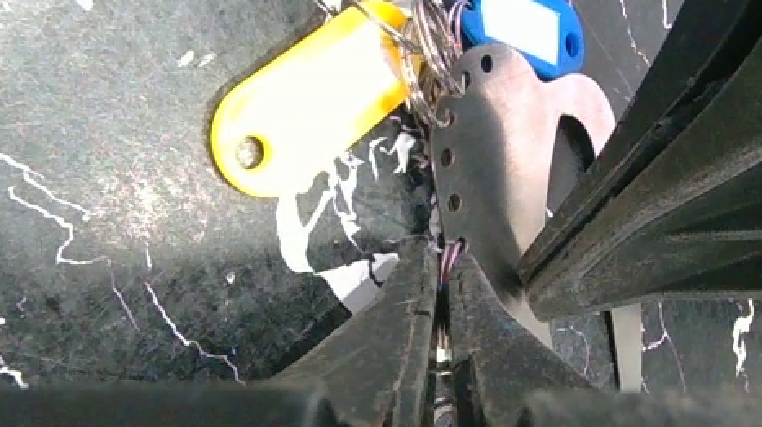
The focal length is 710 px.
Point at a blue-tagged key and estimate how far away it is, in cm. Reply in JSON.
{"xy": [519, 17], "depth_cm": 16.9}
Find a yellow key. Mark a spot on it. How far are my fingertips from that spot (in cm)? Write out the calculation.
Where the fingertips would meet: at (440, 263), depth ≈ 14.9 cm
Yellow key: at (314, 100), depth ≈ 13.0 cm
Forward = object depth - fingertip depth = 13.0 - 14.9 = -1.9 cm
Right of the fingertips ≈ -2.3 cm
Down from the fingertips ≈ -3.2 cm
Total distance = sqrt(forward^2 + right^2 + down^2) = sqrt((-1.9)^2 + (-2.3)^2 + (-3.2)^2) = 4.4 cm
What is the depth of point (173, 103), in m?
0.12
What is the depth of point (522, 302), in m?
0.17
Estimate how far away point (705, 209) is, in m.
0.14
